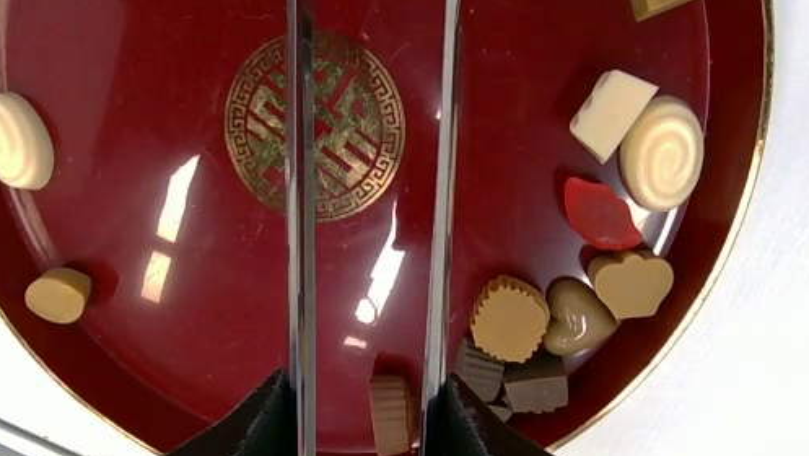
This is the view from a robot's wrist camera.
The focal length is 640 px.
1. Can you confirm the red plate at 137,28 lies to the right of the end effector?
no
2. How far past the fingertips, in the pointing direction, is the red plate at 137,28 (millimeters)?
about 152 mm
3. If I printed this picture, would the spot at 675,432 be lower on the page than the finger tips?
yes
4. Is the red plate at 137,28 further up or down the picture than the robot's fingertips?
up
